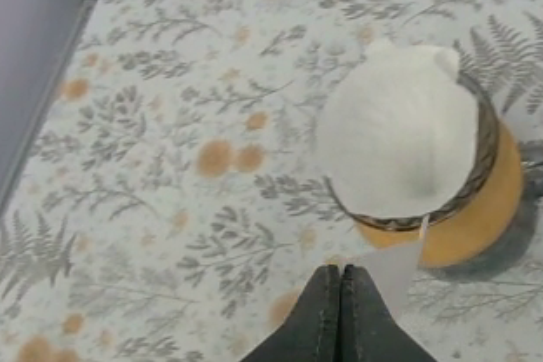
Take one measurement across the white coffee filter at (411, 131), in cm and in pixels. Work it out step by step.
Actual size ≈ 9.4 cm
Edge pixels: (319, 124), (473, 137)
Apparent size = sqrt((473 - 319)^2 + (137 - 124)^2) = 155 px
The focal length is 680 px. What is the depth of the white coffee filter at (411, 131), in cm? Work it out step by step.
Depth = focal length * actual size / apparent size = 680 * 9.4 / 155 = 41.2 cm
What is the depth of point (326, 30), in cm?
66.6
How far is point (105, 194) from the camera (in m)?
0.701
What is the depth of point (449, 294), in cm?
53.3
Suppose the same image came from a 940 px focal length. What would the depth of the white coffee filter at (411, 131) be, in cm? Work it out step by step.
Depth = focal length * actual size / apparent size = 940 * 9.4 / 155 = 57.0 cm
